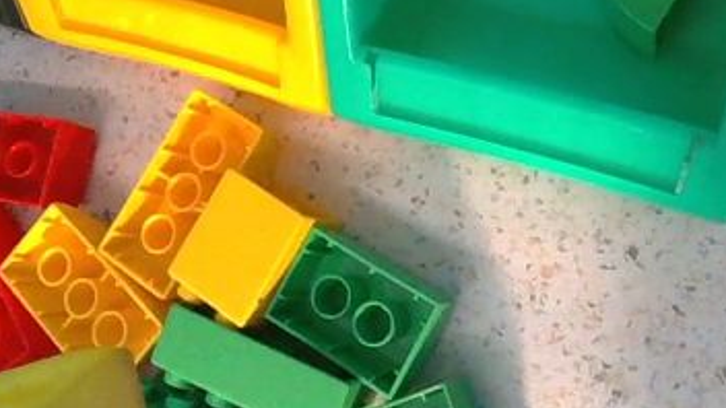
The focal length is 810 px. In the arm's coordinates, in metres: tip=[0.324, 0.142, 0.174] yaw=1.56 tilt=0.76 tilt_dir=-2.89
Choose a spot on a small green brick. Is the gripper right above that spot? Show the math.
Small green brick: at (219, 359)
Where the gripper would land: (587, 341)
Gap right in the picture ≈ -0.106 m
Gap up in the picture ≈ -0.004 m
Picture right, in the arm's axes = (cos(yaw), sin(yaw)) = (cos(1.56), sin(1.56)) = (0.011, 1.000)
Picture up, in the arm's axes = (-sin(yaw), cos(yaw)) = (-1.000, 0.011)
Move = gap right × picture right + gap up × picture up = -0.106 × (0.011, 1.000) + (-0.004) × (-1.000, 0.011) = (0.003, -0.106) m
Goal = tip + move = (0.324, 0.142) + (0.003, -0.106) = (0.327, 0.036) m
Distance to move = √(0.003² + (-0.106)²) = 0.106 m
Lined up (within 0.02 m)? 0.106 ≥ 0.02, so no
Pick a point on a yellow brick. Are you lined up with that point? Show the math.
Yellow brick: at (246, 240)
Where the gripper would land: (587, 341)
Gap right in the picture ≈ -0.098 m
Gap up in the picture ≈ 0.031 m
Picture right, in the arm's axes = (cos(yaw), sin(yaw)) = (cos(1.56), sin(1.56)) = (0.011, 1.000)
Picture up, in the arm's axes = (-sin(yaw), cos(yaw)) = (-1.000, 0.011)
Move = gap right × picture right + gap up × picture up = -0.098 × (0.011, 1.000) + 0.031 × (-1.000, 0.011) = (-0.032, -0.098) m
Goal = tip + move = (0.324, 0.142) + (-0.032, -0.098) = (0.292, 0.044) m
Distance to move = √((-0.032)² + (-0.098)²) = 0.103 m
Lined up (within 0.02 m)? 0.103 ≥ 0.02, so no
